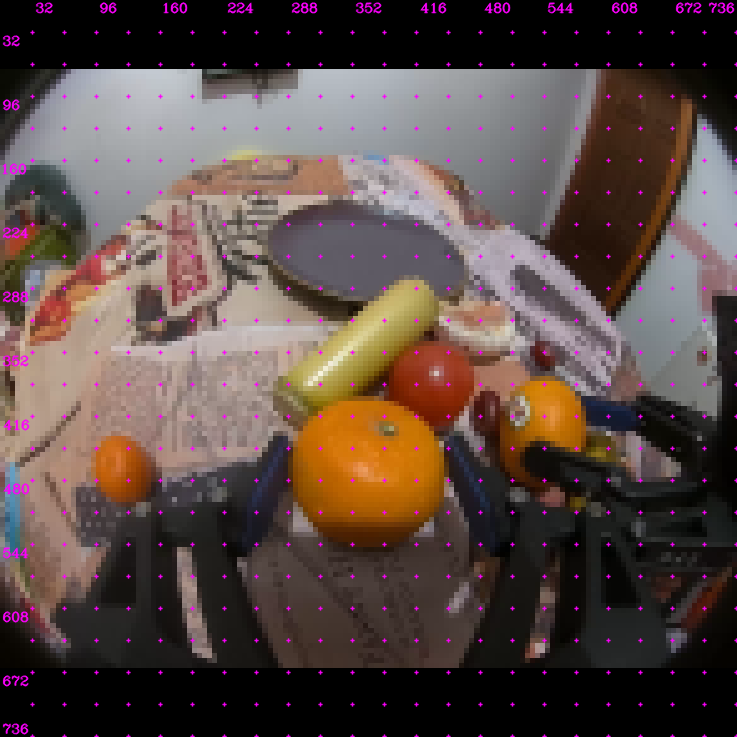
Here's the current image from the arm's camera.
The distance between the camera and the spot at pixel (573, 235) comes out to 149.7 centimetres.
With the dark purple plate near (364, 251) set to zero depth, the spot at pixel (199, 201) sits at 6.2 centimetres.
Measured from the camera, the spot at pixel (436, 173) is 51.1 centimetres away.
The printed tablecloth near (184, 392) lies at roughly 14.9 centimetres from the camera.
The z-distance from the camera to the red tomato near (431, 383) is 13.7 centimetres.
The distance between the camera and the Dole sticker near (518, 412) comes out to 13.0 centimetres.
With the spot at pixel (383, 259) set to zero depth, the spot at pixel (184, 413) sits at -12.2 centimetres.
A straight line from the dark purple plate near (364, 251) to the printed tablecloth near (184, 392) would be 20.5 centimetres long.
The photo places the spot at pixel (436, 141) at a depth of 109.2 centimetres.
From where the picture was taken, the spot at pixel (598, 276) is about 140.0 centimetres away.
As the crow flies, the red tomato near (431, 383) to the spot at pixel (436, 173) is 58.7 centimetres.
